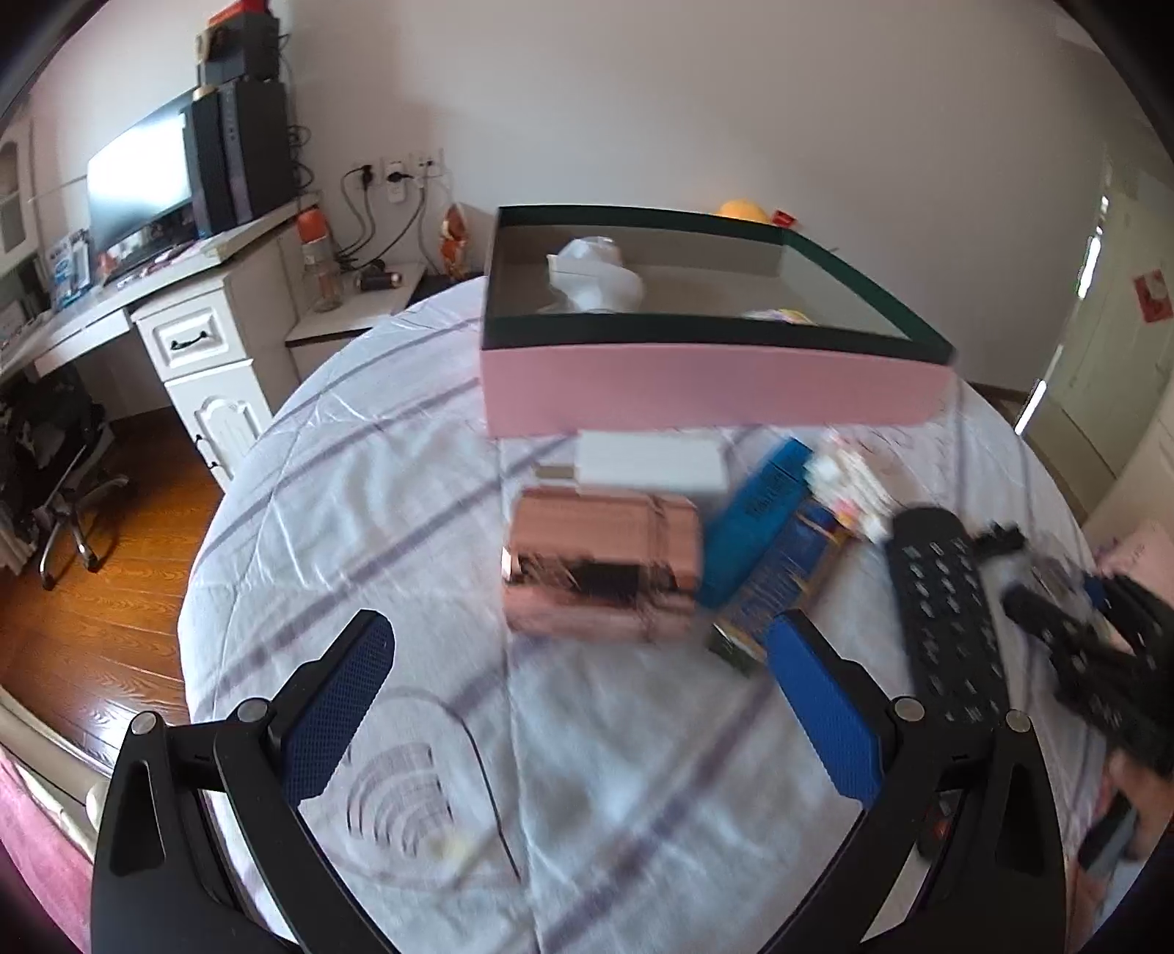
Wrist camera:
1. The rose-gold tin: how wide?
approx. 5.2 cm
2. The blue case at (x=768, y=498) and the rose-gold tin: which one is nearer to the camera?
the rose-gold tin
3. Between the blue case at (x=768, y=498) and the rose-gold tin at (x=609, y=568), how far is it?
approx. 8.6 cm
